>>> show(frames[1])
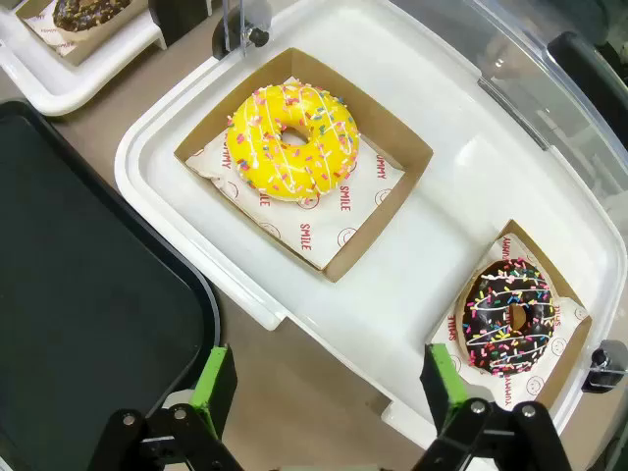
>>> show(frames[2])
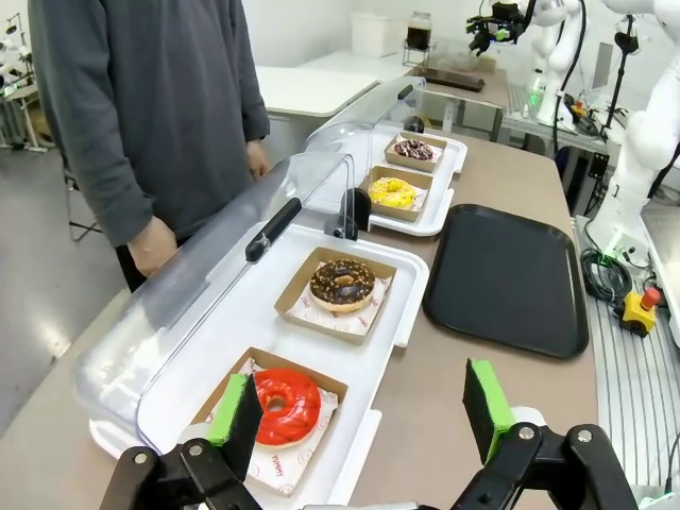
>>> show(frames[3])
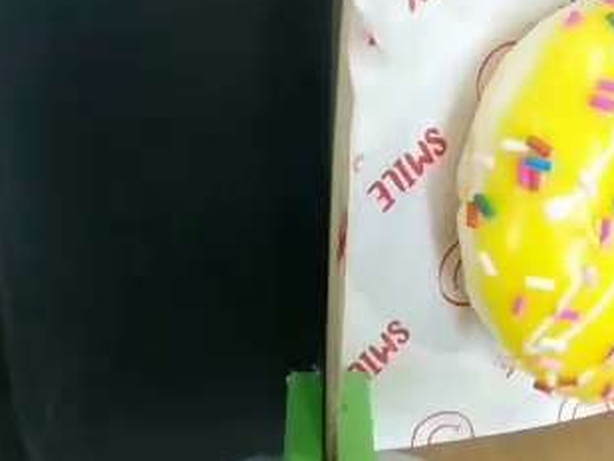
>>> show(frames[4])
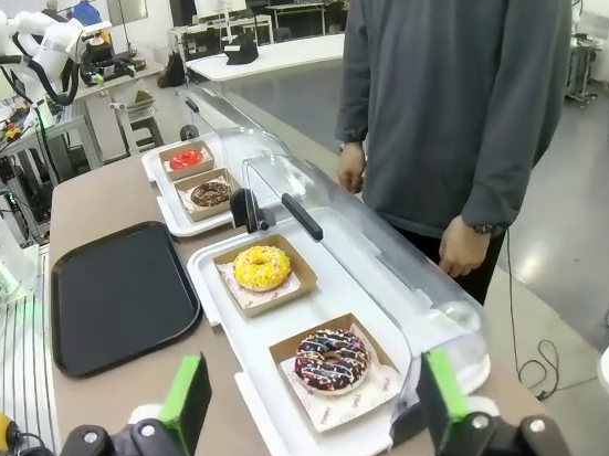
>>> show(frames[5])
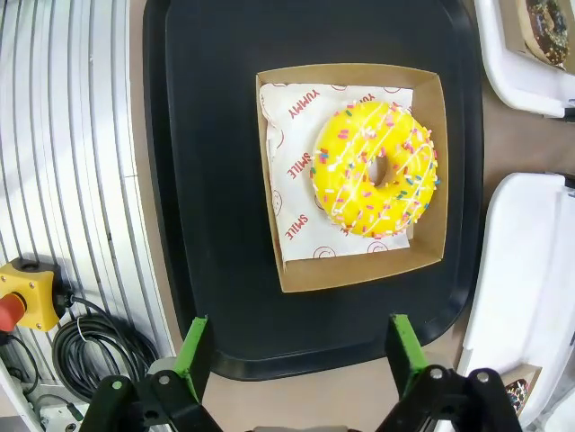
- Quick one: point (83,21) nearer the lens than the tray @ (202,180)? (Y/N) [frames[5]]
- N
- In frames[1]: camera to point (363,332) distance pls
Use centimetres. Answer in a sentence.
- It's roughly 24.9 centimetres from the lens.
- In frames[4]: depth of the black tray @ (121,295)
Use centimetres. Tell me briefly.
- Estimated at 64.7 centimetres.
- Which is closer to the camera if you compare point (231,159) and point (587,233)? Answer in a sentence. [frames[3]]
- Point (587,233) is nearer.
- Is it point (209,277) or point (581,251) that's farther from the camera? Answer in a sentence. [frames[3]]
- Point (209,277) is further.
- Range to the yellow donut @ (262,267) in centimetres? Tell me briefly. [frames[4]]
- Roughly 62.1 centimetres.
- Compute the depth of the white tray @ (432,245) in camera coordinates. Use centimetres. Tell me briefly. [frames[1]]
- 27.3 centimetres, roughly.
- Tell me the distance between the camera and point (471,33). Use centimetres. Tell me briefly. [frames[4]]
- 52.3 centimetres.
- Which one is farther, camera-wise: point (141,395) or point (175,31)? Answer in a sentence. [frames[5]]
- The more distant is point (175,31).
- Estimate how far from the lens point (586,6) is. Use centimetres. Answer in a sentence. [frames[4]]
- Its depth is about 345.1 centimetres.
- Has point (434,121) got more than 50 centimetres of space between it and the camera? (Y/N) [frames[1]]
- N
